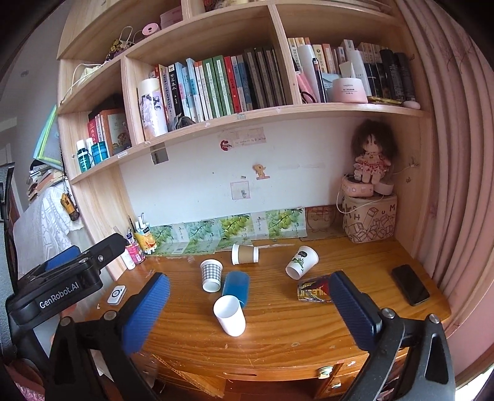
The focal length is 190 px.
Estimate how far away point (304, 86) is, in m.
0.323
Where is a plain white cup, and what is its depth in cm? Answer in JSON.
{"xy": [227, 309], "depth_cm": 37.2}
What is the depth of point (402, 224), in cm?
51.5
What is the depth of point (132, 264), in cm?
71.4
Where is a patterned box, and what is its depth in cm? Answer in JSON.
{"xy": [369, 220], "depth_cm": 56.4}
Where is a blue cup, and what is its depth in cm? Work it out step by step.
Location: (237, 282)
Edge pixels: (223, 286), (248, 291)
Span in the image = sqrt((248 - 223)^2 + (291 - 286)^2) = 25 px
Physical span: about 6.8 cm
Distance = focal length * physical span / span in the image = 190 * 6.8 / 25 = 51.7 cm
